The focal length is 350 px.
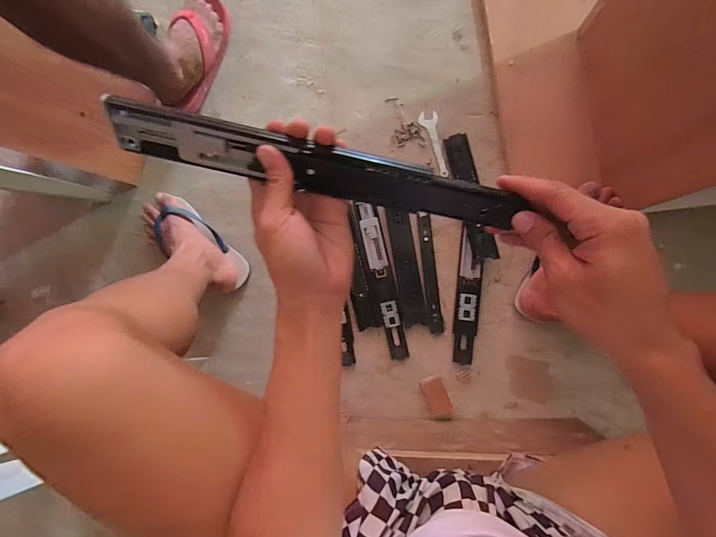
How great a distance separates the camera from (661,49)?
49.4 cm

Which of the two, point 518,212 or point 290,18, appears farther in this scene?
point 290,18

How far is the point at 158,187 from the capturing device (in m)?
0.753

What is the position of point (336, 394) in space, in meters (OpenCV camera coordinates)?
(-0.019, 0.109, 0.302)

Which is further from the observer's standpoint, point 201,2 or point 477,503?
point 201,2

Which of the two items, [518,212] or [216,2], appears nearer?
[518,212]

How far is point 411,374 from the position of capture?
66.4 centimetres

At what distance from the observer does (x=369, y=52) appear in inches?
28.49

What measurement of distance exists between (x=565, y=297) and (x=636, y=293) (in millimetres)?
40

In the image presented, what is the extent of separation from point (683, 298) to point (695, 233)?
0.364 metres

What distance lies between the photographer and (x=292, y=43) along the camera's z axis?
29.18 inches

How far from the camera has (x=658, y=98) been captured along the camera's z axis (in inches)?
20.24

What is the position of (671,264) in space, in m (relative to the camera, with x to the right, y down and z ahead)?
(0.585, -0.007, 0.655)

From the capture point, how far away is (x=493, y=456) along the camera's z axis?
0.486 metres

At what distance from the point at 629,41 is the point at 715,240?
0.414 meters

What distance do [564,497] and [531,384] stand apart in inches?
9.85

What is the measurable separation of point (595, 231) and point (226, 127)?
0.888 feet

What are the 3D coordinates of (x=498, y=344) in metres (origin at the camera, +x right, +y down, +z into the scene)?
(0.260, 0.140, 0.651)

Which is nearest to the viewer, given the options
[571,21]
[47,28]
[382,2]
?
[47,28]

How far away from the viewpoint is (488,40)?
679mm

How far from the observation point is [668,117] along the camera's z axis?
507 mm

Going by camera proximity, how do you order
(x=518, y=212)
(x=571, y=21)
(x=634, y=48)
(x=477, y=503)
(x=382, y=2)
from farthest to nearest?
(x=382, y=2) > (x=571, y=21) > (x=634, y=48) > (x=477, y=503) > (x=518, y=212)

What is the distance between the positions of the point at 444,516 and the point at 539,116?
2.346 feet
